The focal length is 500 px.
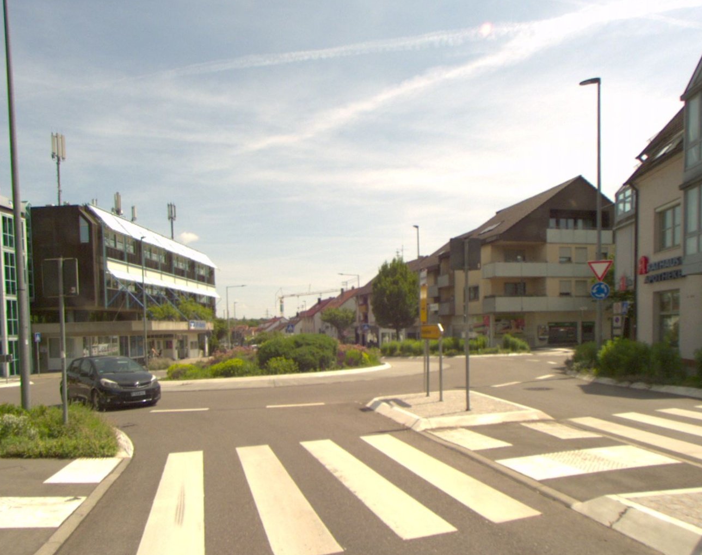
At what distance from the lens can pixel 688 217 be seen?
17.2 metres

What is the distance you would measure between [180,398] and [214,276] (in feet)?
185

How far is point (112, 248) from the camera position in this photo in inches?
1704

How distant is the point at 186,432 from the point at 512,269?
115ft

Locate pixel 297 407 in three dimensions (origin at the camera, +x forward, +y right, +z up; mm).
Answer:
(12624, -1454, -3438)

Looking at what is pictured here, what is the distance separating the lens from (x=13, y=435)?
289 inches

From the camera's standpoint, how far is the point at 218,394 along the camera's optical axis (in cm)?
1653

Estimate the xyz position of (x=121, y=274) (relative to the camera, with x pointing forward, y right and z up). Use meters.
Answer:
(42.47, -19.99, 0.08)

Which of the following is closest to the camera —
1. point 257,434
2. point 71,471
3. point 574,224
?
point 71,471

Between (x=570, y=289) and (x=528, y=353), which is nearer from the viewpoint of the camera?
(x=528, y=353)

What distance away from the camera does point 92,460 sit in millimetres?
6783

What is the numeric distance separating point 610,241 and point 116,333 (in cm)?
4135

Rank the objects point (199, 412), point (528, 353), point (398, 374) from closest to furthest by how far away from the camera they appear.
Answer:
point (199, 412) < point (398, 374) < point (528, 353)

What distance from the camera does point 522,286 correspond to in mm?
40951

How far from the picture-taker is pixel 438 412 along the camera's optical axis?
33.2 ft

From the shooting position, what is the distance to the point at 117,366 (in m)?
14.0

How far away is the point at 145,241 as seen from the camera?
160ft

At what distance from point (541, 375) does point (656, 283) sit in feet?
19.2

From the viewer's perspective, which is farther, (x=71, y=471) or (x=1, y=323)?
(x=1, y=323)

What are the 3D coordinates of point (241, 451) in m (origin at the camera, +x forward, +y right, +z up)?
(7.71, -1.82, -2.85)

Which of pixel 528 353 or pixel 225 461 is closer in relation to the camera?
pixel 225 461

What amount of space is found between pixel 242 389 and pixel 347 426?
360 inches

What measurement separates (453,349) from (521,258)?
37.1ft
